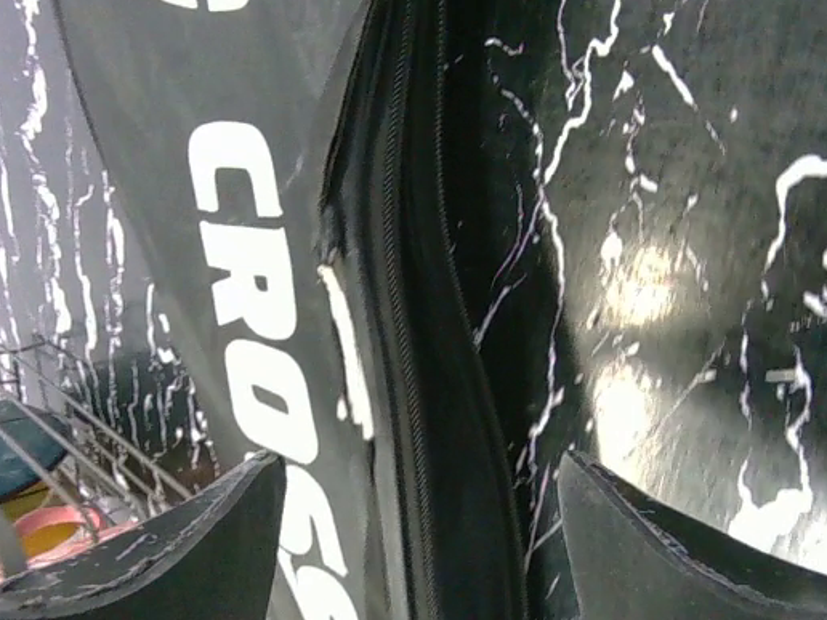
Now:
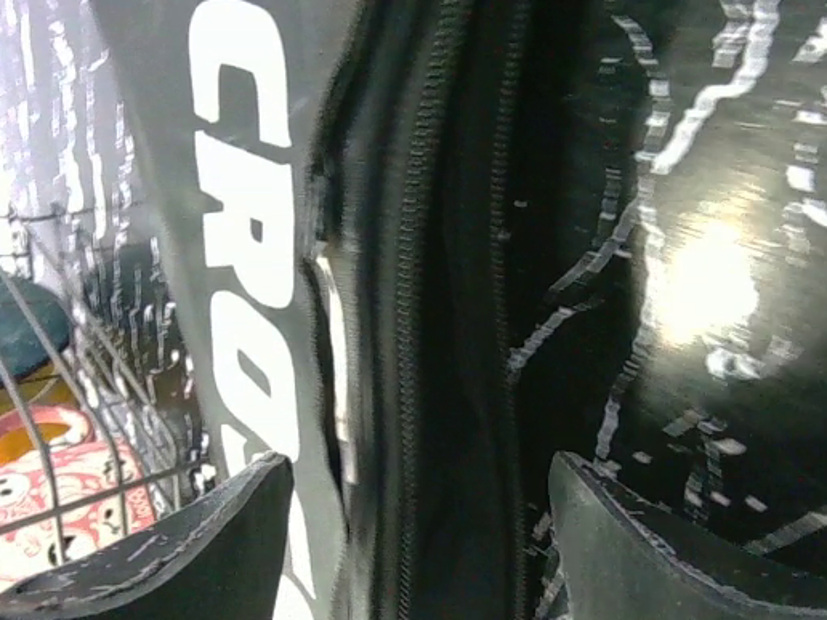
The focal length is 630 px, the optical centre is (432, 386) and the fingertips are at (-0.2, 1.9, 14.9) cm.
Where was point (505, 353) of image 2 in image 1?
[469, 332]
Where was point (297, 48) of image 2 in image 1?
[281, 144]
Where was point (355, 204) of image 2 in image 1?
[353, 223]
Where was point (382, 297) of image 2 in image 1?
[379, 285]
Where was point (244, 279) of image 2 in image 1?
[253, 325]
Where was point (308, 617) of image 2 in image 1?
[343, 597]
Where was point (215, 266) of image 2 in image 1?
[226, 323]
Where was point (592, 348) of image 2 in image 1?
[530, 309]
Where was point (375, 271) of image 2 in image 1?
[372, 267]
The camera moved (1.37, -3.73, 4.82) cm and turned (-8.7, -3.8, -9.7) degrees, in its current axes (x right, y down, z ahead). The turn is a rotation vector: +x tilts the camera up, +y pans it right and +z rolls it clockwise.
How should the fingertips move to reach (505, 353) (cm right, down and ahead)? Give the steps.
Match in image 1: (469, 332)
Lens distortion: small
With the camera's turn undone = (469, 332) rotated by (8.7, 3.8, 9.7) degrees = (530, 244)
Shift in y = 244 − 353 = -109 px
Pixels from centre = 244 − 386 = -142 px
Depth = (focal length × move down − pixels from centre × move ahead) / shift = (630 × (-3.73) − (-142) × 4.82) / (-109) = (-2349.9 − (-684.44)) / (-109) = -1665.46 / (-109) = 15.3 cm
Right of the camera = (x − centre x) × depth / focal length = (505 − 432) × 15.3 / 630 = 1.8 cm
Down from the camera = (y − centre y) × depth / focal length = (353 − 386) × 15.3 / 630 = -0.8 cm
From the fingertips = (right, down, depth) − fingertips = (1.8, -0.8, 15.3) − (-0.2, 1.9, 14.9) = (2.0, -2.7, 0.4) cm
Would closing now pinch that exact spot? no
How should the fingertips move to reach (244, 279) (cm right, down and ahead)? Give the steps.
Match in image 1: (253, 325)
Lens distortion: small
With the camera's turn undone = (253, 325) rotated by (8.7, 3.8, 9.7) degrees = (314, 202)
Shift in y = 202 − 279 = -77 px
Pixels from centre = 202 − 386 = -184 px
Depth = (focal length × move down − pixels from centre × move ahead) / shift = (630 × (-3.73) − (-184) × 4.82) / (-77) = (-2349.9 − (-886.88)) / (-77) = -1463.02 / (-77) = 19.0 cm
Right of the camera = (x − centre x) × depth / focal length = (244 − 432) × 19.0 / 630 = -5.7 cm
Down from the camera = (y − centre y) × depth / focal length = (279 − 386) × 19.0 / 630 = -3.2 cm
From the fingertips = (right, down, depth) − fingertips = (-5.7, -3.2, 19.0) − (-0.2, 1.9, 14.9) = (-5.5, -5.1, 4.1) cm
Would closing now pinch that exact spot? no
